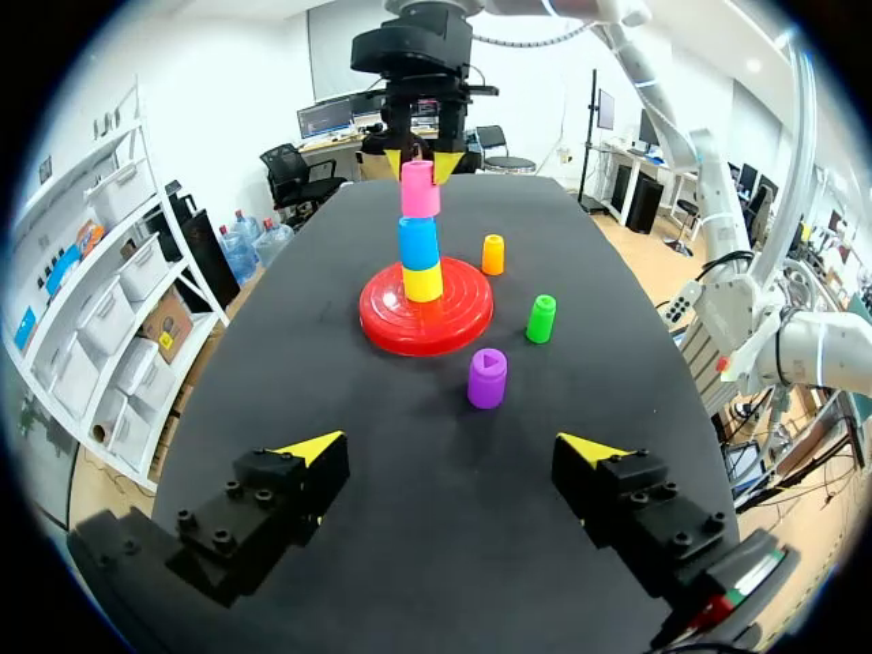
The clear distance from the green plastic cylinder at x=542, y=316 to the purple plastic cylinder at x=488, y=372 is 76 millimetres.
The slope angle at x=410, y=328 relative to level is 7 degrees.
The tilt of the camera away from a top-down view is 45 degrees.
